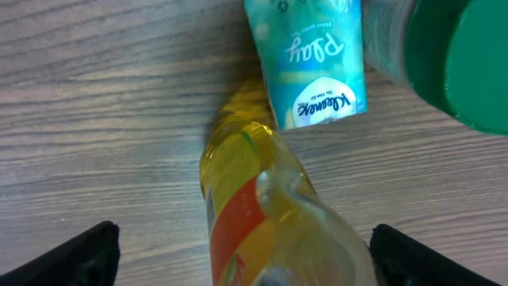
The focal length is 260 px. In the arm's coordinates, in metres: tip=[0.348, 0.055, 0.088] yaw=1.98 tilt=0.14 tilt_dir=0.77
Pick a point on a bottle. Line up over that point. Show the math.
Bottle: pixel (436, 40)
Spot straight below the gripper: (245, 126)
Error right in the picture ≈ 0.051 m
Error up in the picture ≈ 0.066 m
Picture right, in the arm's axes = (cos(yaw), sin(yaw)) = (cos(1.98), sin(1.98)) = (-0.398, 0.917)
Picture up, in the arm's axes = (-sin(yaw), cos(yaw)) = (-0.917, -0.398)
Move = error right · picture right + error up · picture up = 0.051 · (-0.398, 0.917) + 0.066 · (-0.917, -0.398) = (-0.081, 0.020) m
Goal = tip + move = (0.348, 0.055) + (-0.081, 0.020) = (0.267, 0.075) m
Distance to move = √((-0.081)² + 0.020²) = 0.083 m
Lined up already (within 0.02 m)? 0.083 ≥ 0.02, so no
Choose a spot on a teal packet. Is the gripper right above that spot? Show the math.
Teal packet: pixel (305, 30)
Spot straight below the gripper: (245, 126)
Error right in the picture ≈ 0.027 m
Error up in the picture ≈ 0.060 m
Picture right, in the arm's axes = (cos(yaw), sin(yaw)) = (cos(1.98), sin(1.98)) = (-0.398, 0.917)
Picture up, in the arm's axes = (-sin(yaw), cos(yaw)) = (-0.917, -0.398)
Move = error right · picture right + error up · picture up = 0.027 · (-0.398, 0.917) + 0.060 · (-0.917, -0.398) = (-0.066, 0.001) m
Goal = tip + move = (0.348, 0.055) + (-0.066, 0.001) = (0.282, 0.056) m
Distance to move = √((-0.066)² + 0.001²) = 0.066 m
Lined up (within 0.02 m)? 0.066 ≥ 0.02, so no
